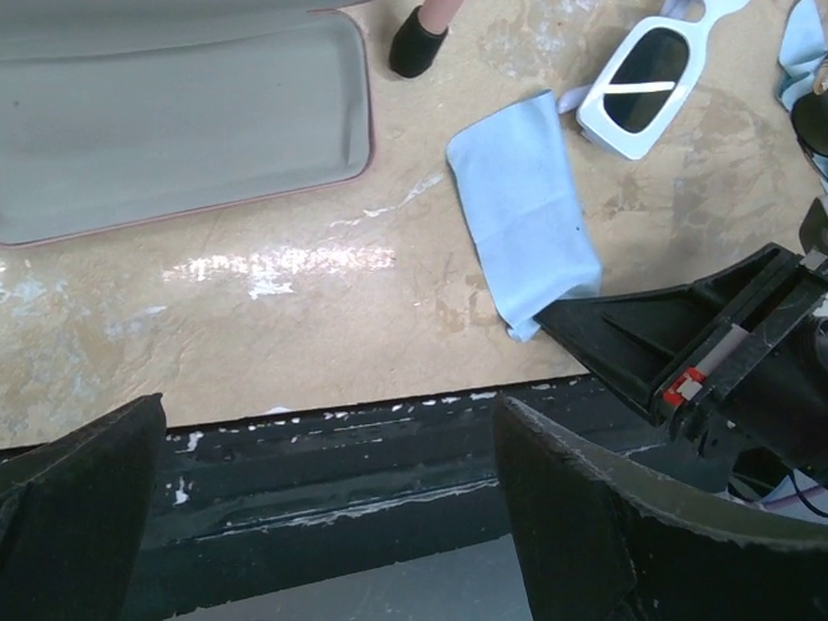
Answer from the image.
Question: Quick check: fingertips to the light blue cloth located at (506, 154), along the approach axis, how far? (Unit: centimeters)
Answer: Around 17.1 centimeters to go.

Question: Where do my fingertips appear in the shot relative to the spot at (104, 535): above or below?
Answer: In the shot, the fingertips are above the spot at (104, 535).

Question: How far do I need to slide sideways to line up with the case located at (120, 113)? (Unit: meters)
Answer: Probably 0.084 meters to the left.

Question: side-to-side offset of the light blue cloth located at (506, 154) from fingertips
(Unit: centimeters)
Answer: Close to 8.5 centimeters to the right.

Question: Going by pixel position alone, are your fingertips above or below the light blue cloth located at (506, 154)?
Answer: The fingertips appear below the light blue cloth located at (506, 154) in the image.

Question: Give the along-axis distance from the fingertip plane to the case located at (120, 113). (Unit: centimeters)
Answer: Roughly 12.3 centimeters ahead of the tips.

